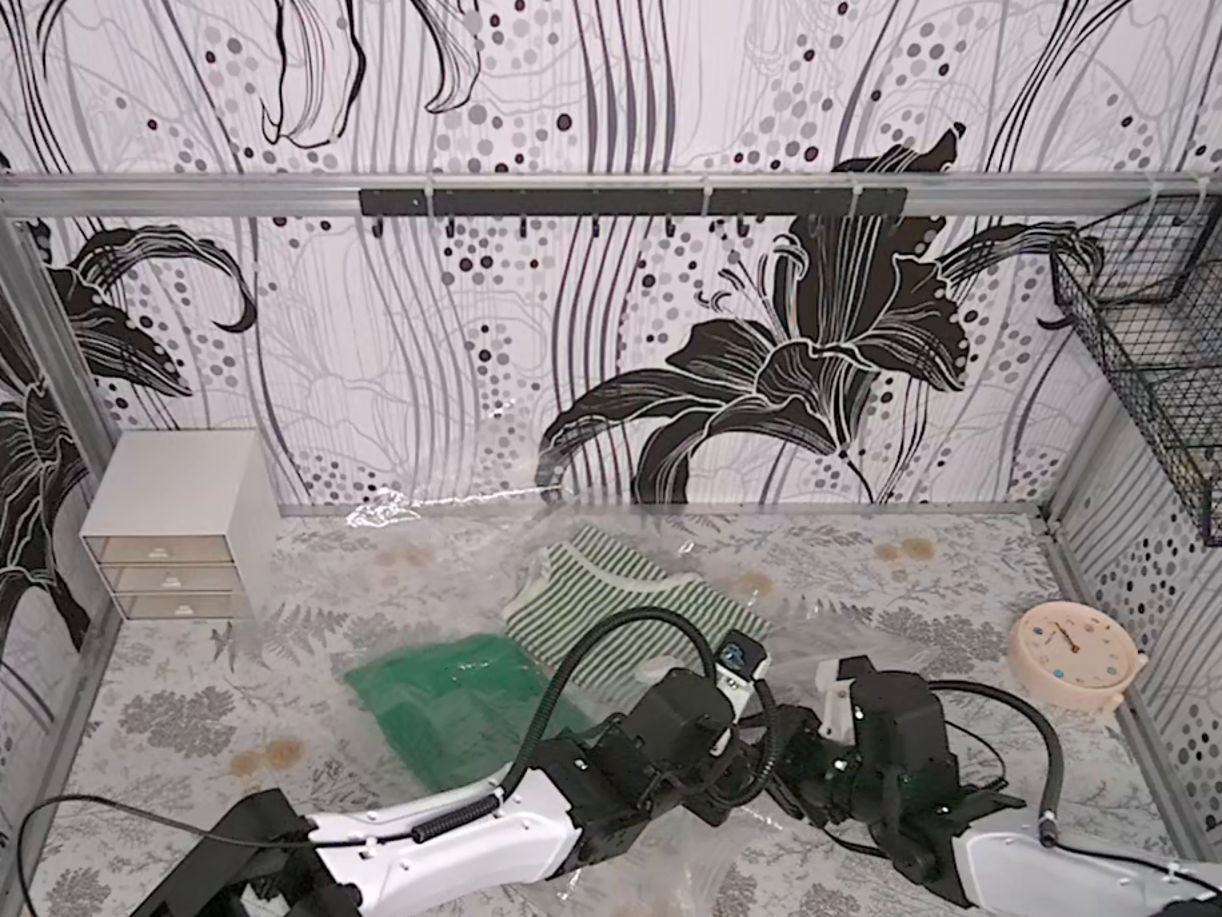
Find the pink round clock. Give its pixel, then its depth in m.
(1067, 656), 1.058 m
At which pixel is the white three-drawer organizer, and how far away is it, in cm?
(179, 523), 102.5 cm
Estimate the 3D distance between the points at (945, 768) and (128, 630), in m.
0.878
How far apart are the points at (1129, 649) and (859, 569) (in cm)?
29.4
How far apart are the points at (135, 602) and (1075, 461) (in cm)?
114.6
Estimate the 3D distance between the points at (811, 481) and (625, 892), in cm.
60.0
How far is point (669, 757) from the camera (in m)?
0.665
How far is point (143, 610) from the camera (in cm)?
113.0
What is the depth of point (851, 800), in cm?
77.0
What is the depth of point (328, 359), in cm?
110.1
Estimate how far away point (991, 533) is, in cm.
121.4
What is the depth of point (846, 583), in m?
1.156
